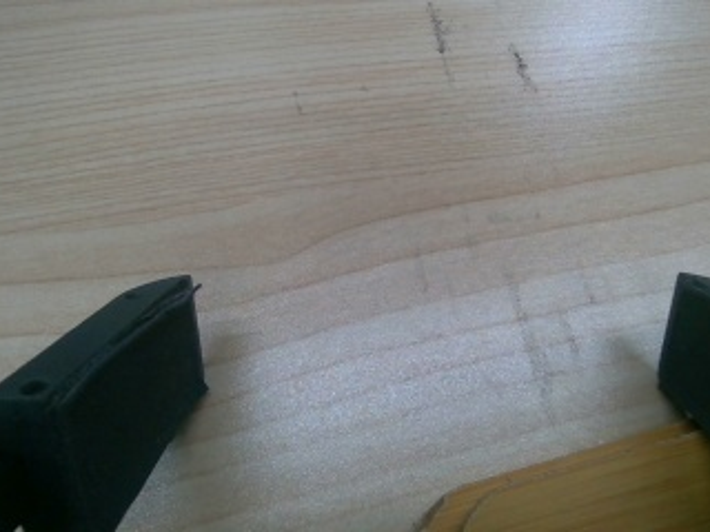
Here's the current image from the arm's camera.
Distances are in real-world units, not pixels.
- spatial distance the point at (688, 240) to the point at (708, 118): 0.041 meters
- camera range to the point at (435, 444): 0.093 meters
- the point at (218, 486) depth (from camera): 0.092 meters
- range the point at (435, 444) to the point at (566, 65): 0.112 meters
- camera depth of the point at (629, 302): 0.104 meters
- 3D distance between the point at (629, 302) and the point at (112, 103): 0.144 meters
